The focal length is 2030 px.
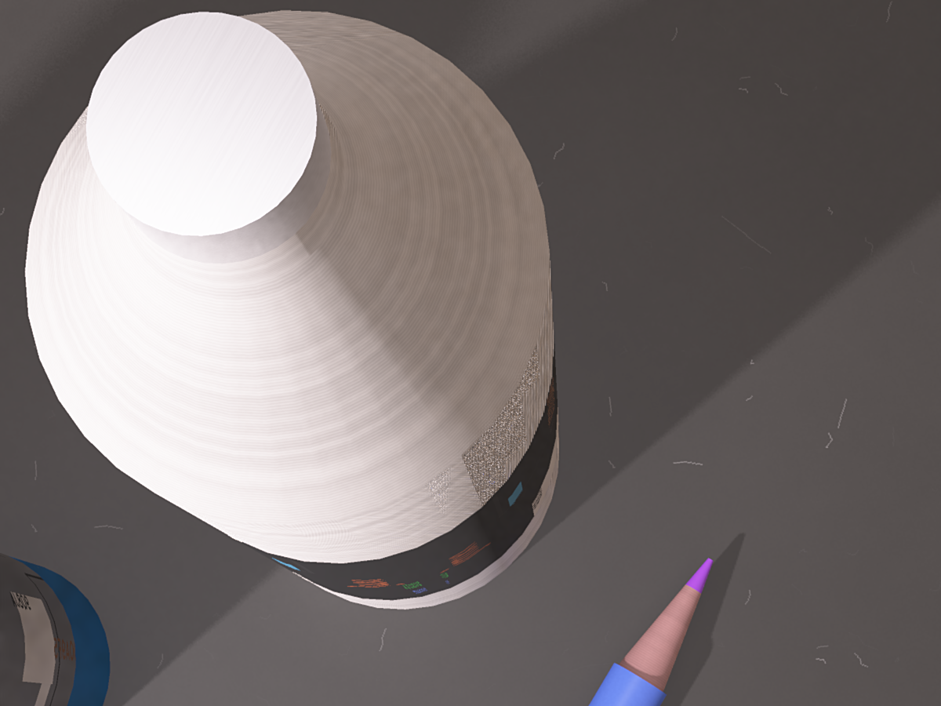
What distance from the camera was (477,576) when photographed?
52.7 centimetres

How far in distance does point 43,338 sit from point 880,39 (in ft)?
1.060

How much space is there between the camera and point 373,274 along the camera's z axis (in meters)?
0.296

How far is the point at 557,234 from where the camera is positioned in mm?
577

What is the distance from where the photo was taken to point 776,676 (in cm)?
55.1

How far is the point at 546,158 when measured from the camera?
58.1cm

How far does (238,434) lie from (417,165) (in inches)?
1.96

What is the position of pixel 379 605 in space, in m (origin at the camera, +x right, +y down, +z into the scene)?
(-0.025, 0.068, 0.547)

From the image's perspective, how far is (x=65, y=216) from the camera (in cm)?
31.9

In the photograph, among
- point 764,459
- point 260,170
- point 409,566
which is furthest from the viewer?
point 764,459

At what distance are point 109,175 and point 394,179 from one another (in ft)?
0.166

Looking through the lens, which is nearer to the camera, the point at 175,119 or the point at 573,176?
the point at 175,119

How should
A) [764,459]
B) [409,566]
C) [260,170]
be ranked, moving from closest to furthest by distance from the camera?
[260,170], [409,566], [764,459]

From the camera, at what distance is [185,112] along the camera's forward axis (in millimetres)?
263

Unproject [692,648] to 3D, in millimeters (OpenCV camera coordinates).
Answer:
(60, 80, 554)

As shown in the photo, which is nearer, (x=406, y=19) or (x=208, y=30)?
(x=208, y=30)

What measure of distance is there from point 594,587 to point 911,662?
0.288 feet

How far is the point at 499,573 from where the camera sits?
0.558 metres

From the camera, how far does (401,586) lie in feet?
1.573

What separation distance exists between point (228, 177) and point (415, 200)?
4.7 centimetres

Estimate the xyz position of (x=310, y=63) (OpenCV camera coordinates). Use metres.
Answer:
(-0.024, -0.043, 0.304)

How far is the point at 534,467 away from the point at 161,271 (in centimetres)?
17.3
